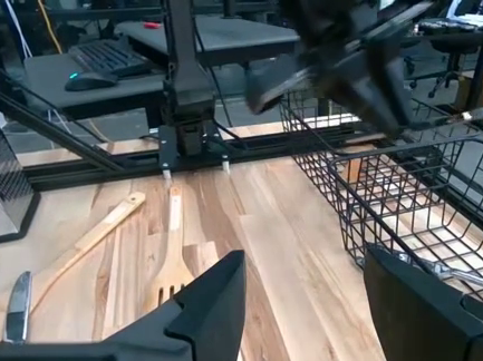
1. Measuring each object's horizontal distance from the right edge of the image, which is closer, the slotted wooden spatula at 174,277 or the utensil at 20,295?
The slotted wooden spatula.
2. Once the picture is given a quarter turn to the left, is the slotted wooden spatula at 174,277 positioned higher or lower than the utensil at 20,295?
Higher.
